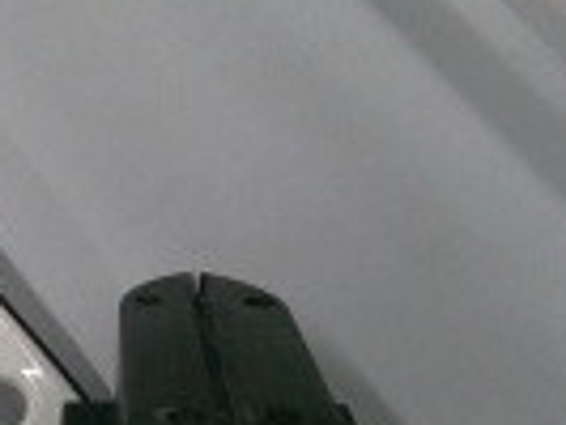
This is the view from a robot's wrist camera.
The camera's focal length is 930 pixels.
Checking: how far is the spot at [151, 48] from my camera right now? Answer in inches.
5.3 inches from the camera.

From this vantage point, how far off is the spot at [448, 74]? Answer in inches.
Estimated at 5.4 inches.

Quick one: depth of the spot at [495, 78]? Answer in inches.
Roughly 5.4 inches from the viewpoint.

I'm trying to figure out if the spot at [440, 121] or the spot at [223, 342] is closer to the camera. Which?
The closer one is the spot at [223, 342].

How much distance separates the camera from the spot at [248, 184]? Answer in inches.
Estimated at 5.0 inches.

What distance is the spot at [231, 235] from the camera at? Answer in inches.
It's 4.9 inches away.

